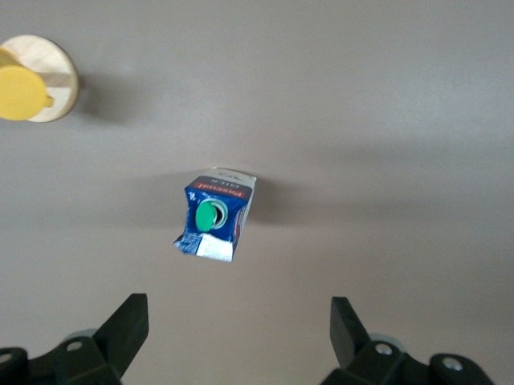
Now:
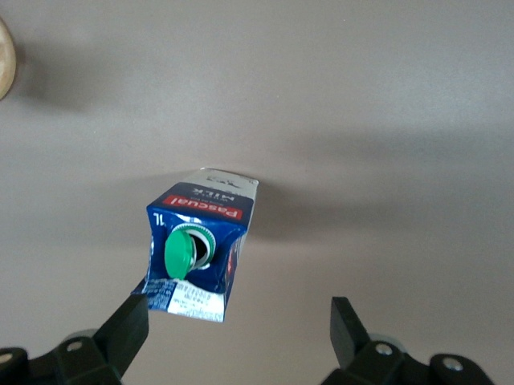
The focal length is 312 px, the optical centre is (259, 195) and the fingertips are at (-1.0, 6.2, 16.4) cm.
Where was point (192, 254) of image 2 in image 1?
[214, 216]
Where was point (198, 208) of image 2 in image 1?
[216, 190]
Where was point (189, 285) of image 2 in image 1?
[211, 236]
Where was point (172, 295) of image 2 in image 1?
[199, 244]
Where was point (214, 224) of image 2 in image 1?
[226, 199]
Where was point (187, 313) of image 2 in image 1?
[209, 255]
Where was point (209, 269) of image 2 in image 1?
[223, 227]
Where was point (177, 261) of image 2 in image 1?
[204, 220]
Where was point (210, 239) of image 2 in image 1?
[224, 208]
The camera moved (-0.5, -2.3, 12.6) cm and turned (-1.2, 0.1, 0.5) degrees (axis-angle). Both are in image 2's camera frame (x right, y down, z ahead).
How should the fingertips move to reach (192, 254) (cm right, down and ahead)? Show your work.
Same point in image 1: (214, 216)
Lens distortion: small
With the camera's turn undone = (214, 216) rotated by (1.2, -0.1, -0.5) degrees = (214, 210)
Disparity in y = 210 - 254 = -44 px
Pixels from centre = 210 - 195 = 15 px
Depth = (focal length * move down - pixels from centre * move ahead) / disparity = (312 * (-2.3) - 15 * 12.6) / (-44) = (-717.6 - 189) / (-44) = -906.6 / (-44) = 20.6 cm
Right of the camera = (x - centre x) * depth / focal length = (192 - 259) * 20.6 / 312 = -4.4 cm
Down from the camera = (y - centre y) * depth / focal length = (254 - 195) * 20.6 / 312 = 3.9 cm
From the fingertips = (right, down, depth) - fingertips = (-4.4, 3.9, 20.6) - (-1.0, 6.2, 16.4) = (-3.4, -2.3, 4.2) cm
Is that point where the fingertips would close? no
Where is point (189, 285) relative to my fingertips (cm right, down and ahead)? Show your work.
Same point in image 1: (211, 236)
Lens distortion: small
With the camera's turn undone = (211, 236) rotated by (1.2, -0.1, -0.5) degrees = (211, 230)
Disparity in y = 230 - 285 = -55 px
Pixels from centre = 230 - 195 = 35 px
Depth = (focal length * move down - pixels from centre * move ahead) / disparity = (312 * (-2.3) - 35 * 12.6) / (-55) = (-717.6 - 441) / (-55) = -1158.6 / (-55) = 21.1 cm
Right of the camera = (x - centre x) * depth / focal length = (189 - 259) * 21.1 / 312 = -4.7 cm
Down from the camera = (y - centre y) * depth / focal length = (285 - 195) * 21.1 / 312 = 6.1 cm
From the fingertips = (right, down, depth) - fingertips = (-4.7, 6.1, 21.1) - (-1.0, 6.2, 16.4) = (-3.7, -0.1, 4.7) cm
Is that point where the fingertips would close? no
